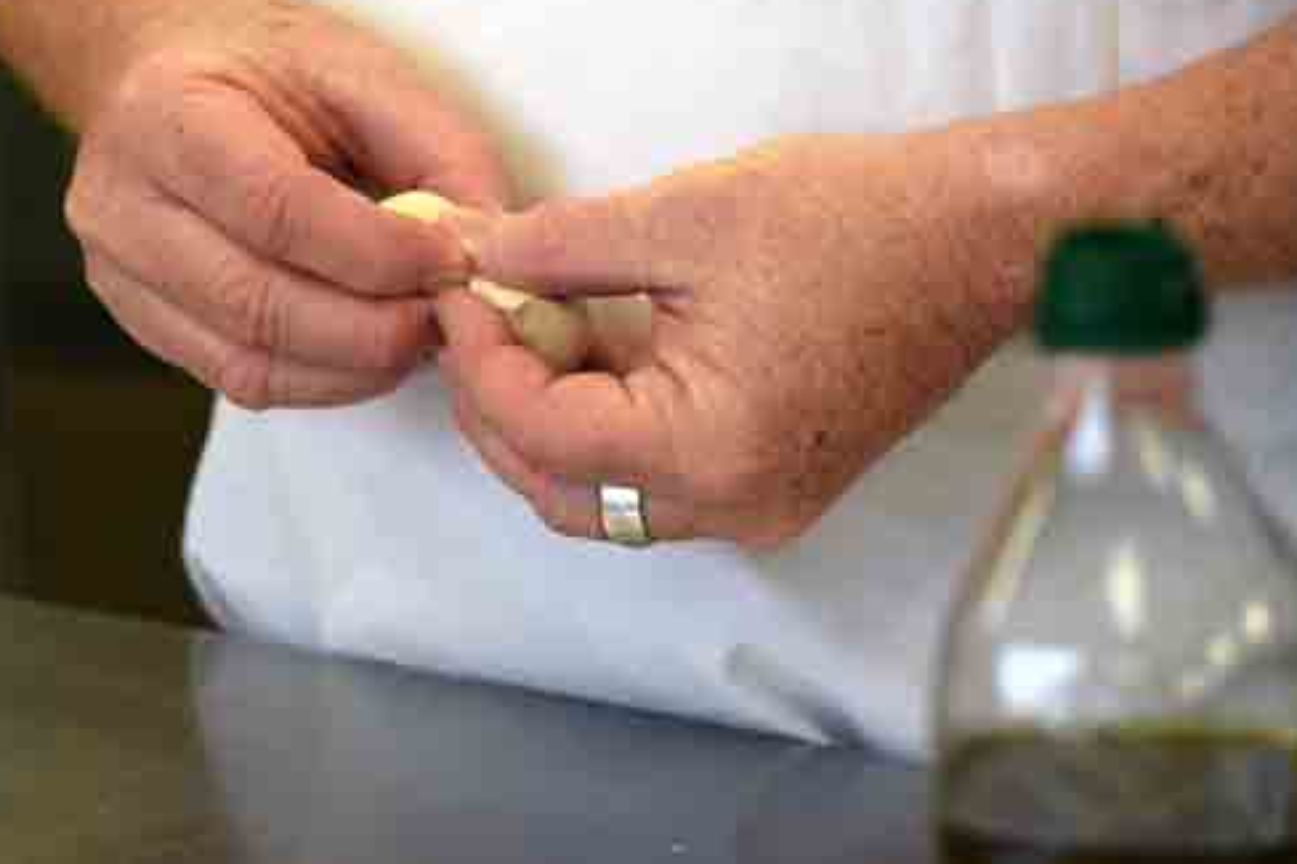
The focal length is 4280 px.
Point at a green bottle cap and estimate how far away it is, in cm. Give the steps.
Pixel: (1120, 291)
Edge pixels: (1040, 293), (1202, 291)
Size in the image = sqrt((1202 - 1040)**2 + (293 - 291)**2) = 162 px
Real size ~ 3.2 cm
Distance = focal length * real size / size in the image = 4280 * 3.2 / 162 = 84.5 cm
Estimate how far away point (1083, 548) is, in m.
0.891
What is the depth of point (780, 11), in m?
1.213
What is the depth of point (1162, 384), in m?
0.860
